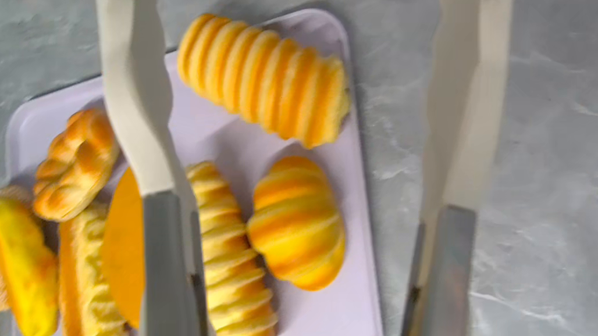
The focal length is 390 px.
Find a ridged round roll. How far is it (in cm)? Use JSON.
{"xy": [271, 79], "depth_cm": 27.8}
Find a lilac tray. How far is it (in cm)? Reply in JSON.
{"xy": [329, 324], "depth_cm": 29.6}
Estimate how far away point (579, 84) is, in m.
0.249
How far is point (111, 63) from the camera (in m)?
0.083
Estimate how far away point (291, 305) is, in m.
0.308
